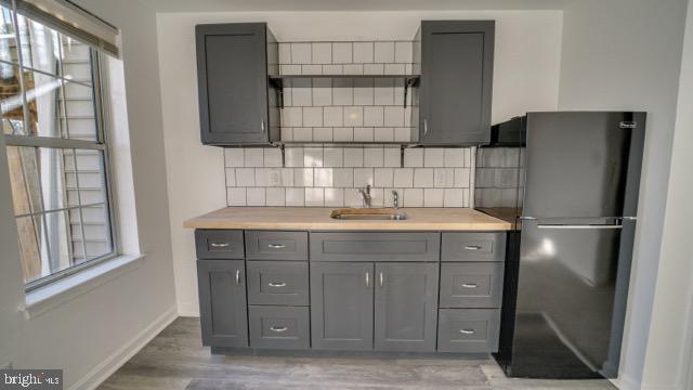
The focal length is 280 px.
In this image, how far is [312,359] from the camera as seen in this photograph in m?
1.91

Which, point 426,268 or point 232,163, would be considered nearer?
point 426,268

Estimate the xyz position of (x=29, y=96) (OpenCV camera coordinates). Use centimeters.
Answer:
(-162, -50, 143)

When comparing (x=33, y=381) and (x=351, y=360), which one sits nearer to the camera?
(x=33, y=381)

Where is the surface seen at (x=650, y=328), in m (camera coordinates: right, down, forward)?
(1.62, 0.71, 1.50)

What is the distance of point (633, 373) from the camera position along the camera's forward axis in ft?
5.22

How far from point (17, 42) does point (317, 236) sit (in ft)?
5.84

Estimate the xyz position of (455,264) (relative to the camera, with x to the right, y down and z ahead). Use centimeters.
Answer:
(68, 43, 174)

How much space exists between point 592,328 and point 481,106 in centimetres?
150

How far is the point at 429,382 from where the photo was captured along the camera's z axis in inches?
67.4

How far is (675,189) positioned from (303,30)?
2448mm

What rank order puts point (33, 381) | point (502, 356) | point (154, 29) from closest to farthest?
1. point (33, 381)
2. point (502, 356)
3. point (154, 29)

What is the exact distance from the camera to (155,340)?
2082 mm

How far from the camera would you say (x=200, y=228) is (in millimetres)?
1768

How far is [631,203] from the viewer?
152cm

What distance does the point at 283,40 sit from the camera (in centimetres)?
218

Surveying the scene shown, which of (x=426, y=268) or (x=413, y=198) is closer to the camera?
(x=426, y=268)

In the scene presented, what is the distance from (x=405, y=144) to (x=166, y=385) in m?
2.17

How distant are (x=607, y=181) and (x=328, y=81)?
180cm

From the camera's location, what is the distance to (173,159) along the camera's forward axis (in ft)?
7.49

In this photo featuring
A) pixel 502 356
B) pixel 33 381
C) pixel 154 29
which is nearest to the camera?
pixel 33 381

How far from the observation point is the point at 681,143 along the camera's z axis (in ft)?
4.46

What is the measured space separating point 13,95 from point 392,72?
2.19 m
